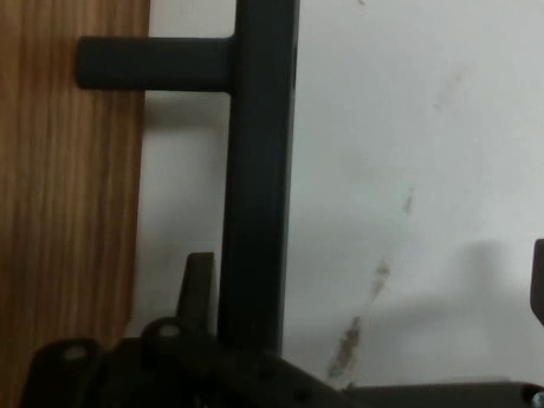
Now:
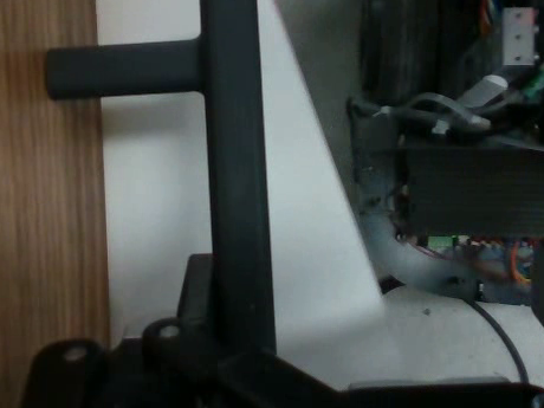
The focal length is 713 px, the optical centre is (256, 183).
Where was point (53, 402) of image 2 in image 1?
on the gripper
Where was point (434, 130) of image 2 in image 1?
out of view
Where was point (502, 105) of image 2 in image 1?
out of view
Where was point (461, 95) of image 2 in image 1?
out of view
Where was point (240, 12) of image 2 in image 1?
moved
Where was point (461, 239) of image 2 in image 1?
out of view
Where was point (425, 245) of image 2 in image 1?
out of view
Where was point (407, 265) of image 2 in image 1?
out of view
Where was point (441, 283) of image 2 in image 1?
out of view
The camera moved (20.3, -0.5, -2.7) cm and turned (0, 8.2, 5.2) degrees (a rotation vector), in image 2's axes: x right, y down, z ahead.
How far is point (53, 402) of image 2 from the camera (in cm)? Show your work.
In image 1: it moves with the camera, so can't triangulate
Estimated depth: about 11.3 cm
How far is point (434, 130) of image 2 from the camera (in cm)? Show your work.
In image 1: out of view, so can't triangulate
Estimated depth: about 59.8 cm
